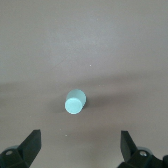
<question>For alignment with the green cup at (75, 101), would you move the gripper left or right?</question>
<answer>Left.</answer>
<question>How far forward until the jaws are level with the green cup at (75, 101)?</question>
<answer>26.8 cm.</answer>
